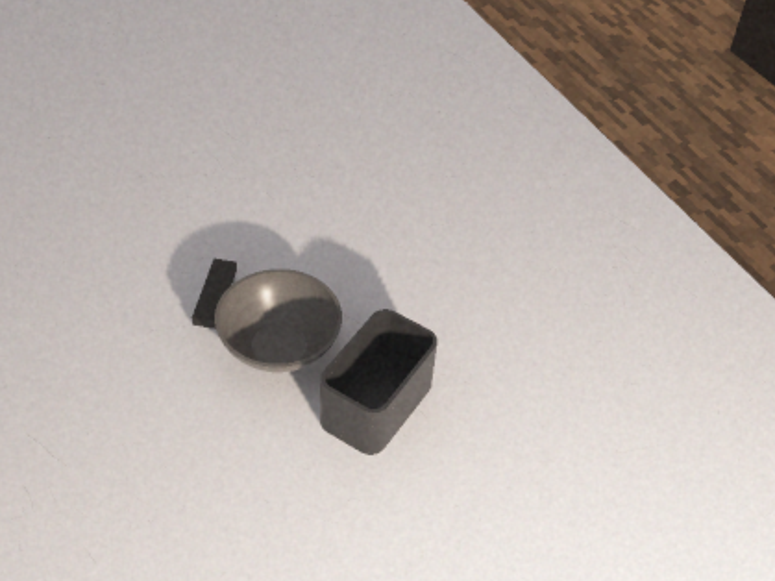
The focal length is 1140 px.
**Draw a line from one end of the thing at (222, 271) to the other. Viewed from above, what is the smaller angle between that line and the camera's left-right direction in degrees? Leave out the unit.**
81

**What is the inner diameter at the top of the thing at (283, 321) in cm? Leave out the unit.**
8.9

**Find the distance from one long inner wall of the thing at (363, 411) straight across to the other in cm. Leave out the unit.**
4.7

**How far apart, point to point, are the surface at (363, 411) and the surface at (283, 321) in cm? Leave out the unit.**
13.9

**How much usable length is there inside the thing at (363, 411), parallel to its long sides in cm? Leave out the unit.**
8.0

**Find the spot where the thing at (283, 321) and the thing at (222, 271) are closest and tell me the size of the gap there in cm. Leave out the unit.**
1.5

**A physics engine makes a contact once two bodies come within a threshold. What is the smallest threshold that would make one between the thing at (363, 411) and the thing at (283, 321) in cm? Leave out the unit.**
1.5

